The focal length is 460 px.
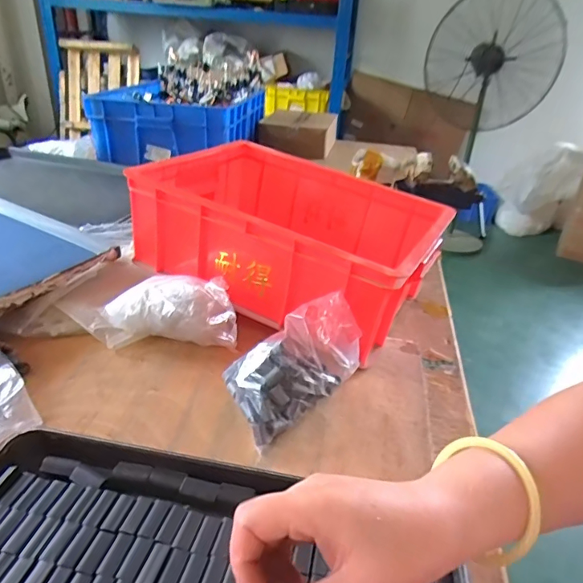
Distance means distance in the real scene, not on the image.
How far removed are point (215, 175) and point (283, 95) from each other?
6.927 feet

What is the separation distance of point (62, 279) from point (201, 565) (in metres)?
0.423

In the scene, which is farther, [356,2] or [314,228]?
[356,2]

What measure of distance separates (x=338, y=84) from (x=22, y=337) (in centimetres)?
257.6

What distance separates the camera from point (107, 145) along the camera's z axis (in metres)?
1.238

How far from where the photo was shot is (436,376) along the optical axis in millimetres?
597

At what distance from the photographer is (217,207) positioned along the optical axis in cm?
56.3

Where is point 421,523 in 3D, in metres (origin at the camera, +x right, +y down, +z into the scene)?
(0.066, 0.118, 0.234)

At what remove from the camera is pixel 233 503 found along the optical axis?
386mm

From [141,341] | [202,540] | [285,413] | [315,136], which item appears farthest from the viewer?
[315,136]

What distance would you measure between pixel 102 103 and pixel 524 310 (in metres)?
1.939

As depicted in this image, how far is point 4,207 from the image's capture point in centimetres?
75.9

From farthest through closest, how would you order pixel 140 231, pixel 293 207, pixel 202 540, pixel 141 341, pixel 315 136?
pixel 315 136 > pixel 293 207 > pixel 140 231 > pixel 141 341 > pixel 202 540

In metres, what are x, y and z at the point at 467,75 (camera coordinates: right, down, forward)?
(0.948, -1.159, 2.471)

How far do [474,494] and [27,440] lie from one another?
0.371 m

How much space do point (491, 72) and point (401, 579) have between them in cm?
274.5

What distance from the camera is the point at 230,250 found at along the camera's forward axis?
0.586m

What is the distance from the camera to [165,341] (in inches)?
22.70

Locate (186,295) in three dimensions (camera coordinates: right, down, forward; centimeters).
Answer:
(-12.3, 0.5, 53.9)

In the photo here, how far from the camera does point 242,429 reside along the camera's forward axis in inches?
18.23

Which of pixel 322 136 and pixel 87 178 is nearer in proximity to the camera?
pixel 87 178

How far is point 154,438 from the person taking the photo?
453mm

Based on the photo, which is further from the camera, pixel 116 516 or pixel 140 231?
pixel 140 231
